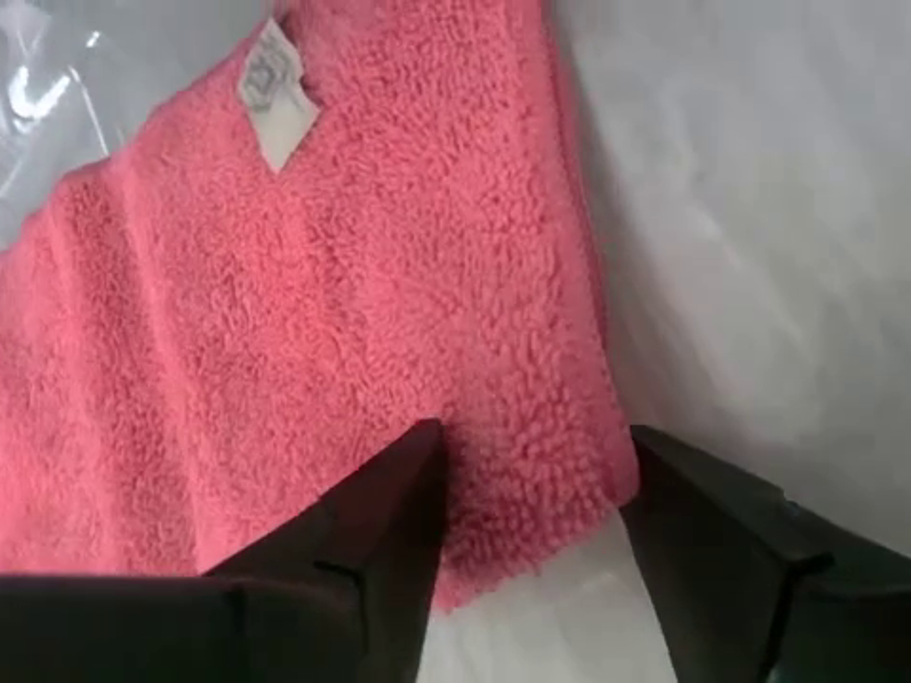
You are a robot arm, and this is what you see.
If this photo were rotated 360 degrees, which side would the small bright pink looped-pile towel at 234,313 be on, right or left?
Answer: left
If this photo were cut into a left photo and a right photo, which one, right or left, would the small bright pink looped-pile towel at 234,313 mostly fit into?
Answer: left
